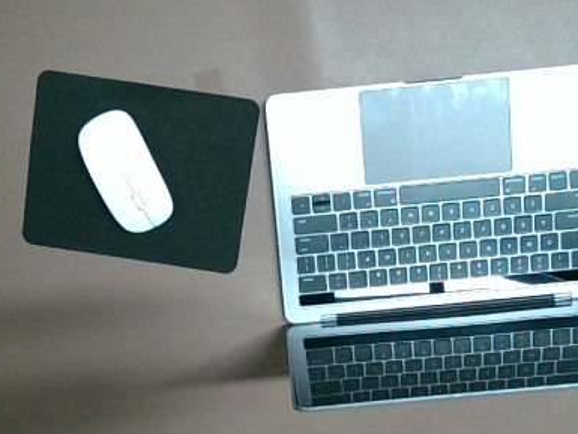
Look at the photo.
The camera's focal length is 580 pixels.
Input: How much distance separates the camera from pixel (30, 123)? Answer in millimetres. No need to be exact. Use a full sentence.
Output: The camera is separated from pixel (30, 123) by 531 millimeters.
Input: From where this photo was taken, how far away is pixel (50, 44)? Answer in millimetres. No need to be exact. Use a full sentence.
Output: The estimated depth of pixel (50, 44) from the camera is 528 millimeters.
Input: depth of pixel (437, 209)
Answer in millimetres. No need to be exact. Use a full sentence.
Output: The estimated depth of pixel (437, 209) from the camera is 545 millimeters.
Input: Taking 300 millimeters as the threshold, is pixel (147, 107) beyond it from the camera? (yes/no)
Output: Yes.
